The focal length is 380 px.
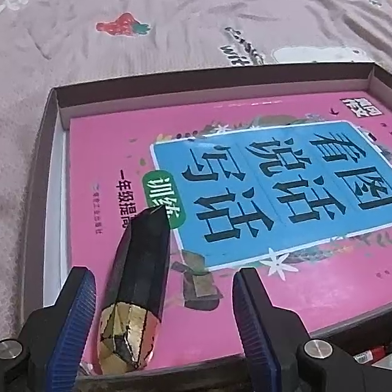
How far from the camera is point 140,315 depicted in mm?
142

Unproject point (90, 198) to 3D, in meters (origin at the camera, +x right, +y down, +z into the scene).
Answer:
(-0.063, 0.002, 0.220)

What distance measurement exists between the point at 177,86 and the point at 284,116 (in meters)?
0.091

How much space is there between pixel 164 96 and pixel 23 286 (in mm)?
200

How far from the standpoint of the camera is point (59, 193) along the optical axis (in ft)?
0.720

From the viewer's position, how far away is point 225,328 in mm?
163

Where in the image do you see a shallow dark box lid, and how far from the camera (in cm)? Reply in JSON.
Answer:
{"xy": [46, 152], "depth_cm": 22.2}

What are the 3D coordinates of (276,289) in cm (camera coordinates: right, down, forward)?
(4.0, 4.6, 17.8)

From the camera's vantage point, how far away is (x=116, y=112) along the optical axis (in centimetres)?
29.1

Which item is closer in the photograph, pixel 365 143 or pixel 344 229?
pixel 344 229

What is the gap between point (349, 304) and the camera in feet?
0.561

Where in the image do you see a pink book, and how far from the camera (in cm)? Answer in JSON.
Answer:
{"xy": [296, 201], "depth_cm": 22.3}

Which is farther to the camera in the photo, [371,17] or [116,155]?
[371,17]

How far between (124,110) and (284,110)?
0.432 ft

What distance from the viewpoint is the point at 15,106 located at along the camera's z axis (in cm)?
29.4

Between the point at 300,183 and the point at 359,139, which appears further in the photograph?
the point at 359,139

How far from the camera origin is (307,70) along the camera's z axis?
1.040ft

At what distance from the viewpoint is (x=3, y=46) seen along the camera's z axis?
1.304 ft

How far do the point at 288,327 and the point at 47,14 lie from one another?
54.6 centimetres
